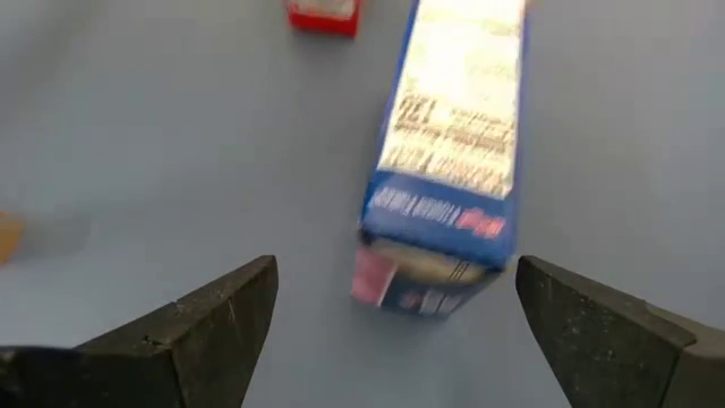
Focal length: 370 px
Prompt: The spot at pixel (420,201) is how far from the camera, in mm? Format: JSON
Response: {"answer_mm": 88}

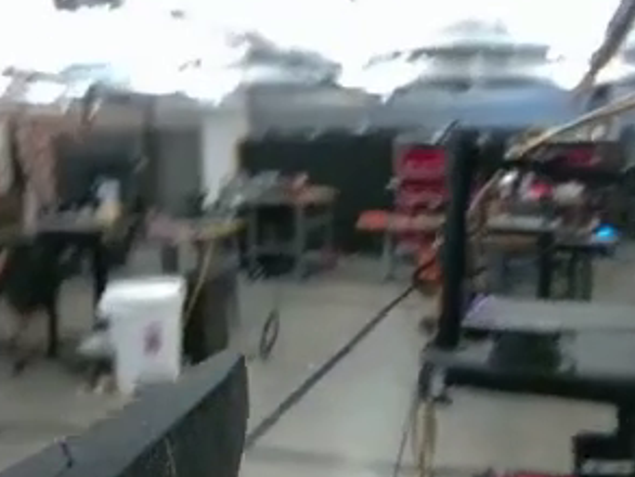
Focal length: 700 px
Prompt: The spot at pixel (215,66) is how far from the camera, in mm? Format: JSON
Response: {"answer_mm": 5617}

